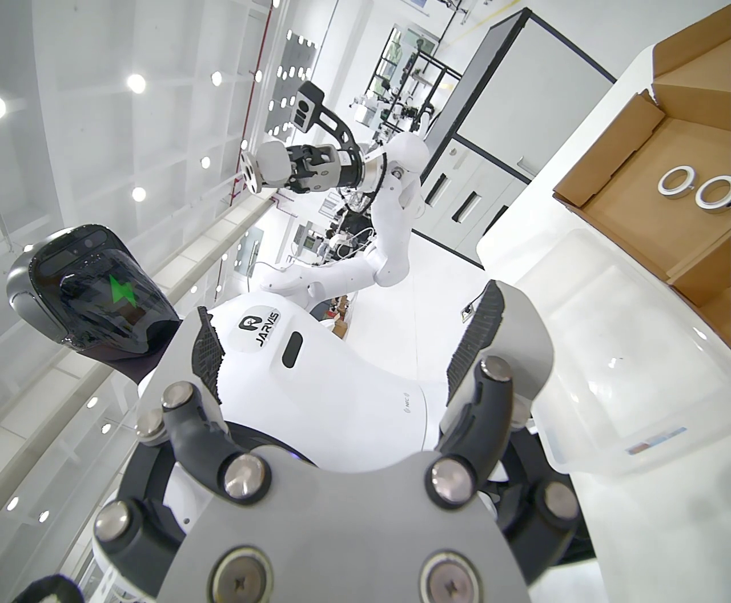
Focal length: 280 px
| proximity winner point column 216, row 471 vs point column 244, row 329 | point column 216, row 471 |
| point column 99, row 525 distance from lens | 5.1 cm |
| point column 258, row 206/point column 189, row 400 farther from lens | point column 258, row 206 |
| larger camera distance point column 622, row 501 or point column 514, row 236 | point column 514, row 236 |
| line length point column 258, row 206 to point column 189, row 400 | 642.4 cm |
